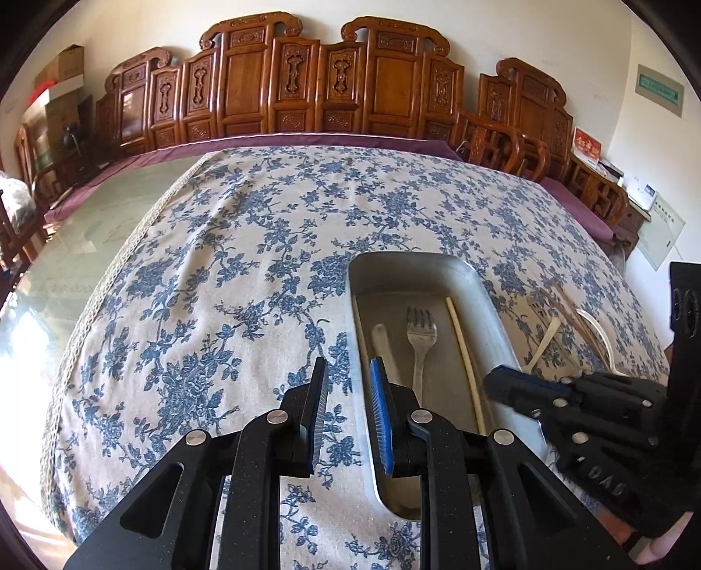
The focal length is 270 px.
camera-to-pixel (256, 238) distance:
32.4 cm
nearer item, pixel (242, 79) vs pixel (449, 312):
Pixel (449, 312)
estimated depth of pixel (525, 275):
32.6 cm
